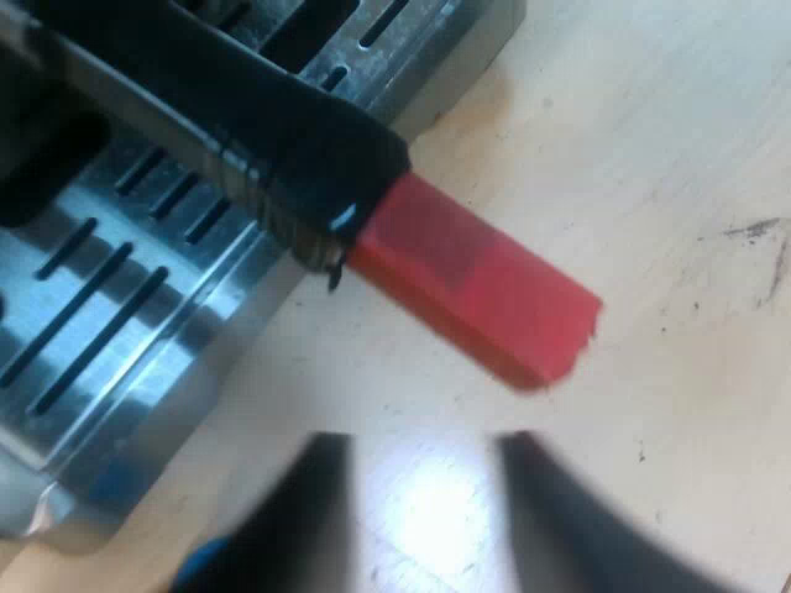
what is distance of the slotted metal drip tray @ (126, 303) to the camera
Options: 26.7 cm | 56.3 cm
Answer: 26.7 cm
